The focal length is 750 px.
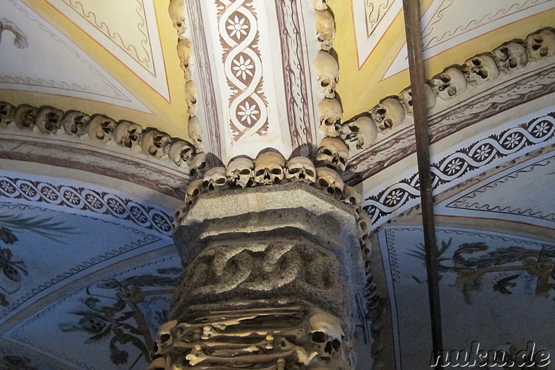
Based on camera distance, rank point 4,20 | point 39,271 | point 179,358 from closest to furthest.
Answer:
point 179,358 → point 4,20 → point 39,271

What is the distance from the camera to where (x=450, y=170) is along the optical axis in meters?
3.56

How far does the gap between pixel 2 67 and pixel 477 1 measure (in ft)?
7.69

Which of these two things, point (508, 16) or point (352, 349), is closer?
point (352, 349)

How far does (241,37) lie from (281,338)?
4.52 feet

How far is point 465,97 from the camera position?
3459 millimetres

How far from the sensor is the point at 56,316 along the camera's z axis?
4.73 m

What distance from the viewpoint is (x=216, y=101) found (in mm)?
3322

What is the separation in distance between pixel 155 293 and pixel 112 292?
0.26m

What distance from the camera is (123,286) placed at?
4.53m

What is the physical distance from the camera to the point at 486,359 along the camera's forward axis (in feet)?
15.6

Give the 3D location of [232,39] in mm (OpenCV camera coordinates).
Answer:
(-191, -618, 3211)

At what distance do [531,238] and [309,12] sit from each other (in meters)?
1.83

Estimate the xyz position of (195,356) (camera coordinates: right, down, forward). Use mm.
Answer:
(-253, 533, 2344)

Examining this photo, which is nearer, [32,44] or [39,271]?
[32,44]

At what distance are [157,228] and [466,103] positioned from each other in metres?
1.68

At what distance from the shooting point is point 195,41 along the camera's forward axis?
3.28 metres

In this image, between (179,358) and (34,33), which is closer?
(179,358)

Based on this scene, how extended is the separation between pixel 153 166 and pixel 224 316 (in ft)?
4.43

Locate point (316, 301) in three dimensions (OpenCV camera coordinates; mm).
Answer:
(133, 403, 2607)

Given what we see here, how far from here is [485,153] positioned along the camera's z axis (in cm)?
350

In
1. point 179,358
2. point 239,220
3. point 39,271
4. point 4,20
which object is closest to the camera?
point 179,358

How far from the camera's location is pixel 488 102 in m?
3.42
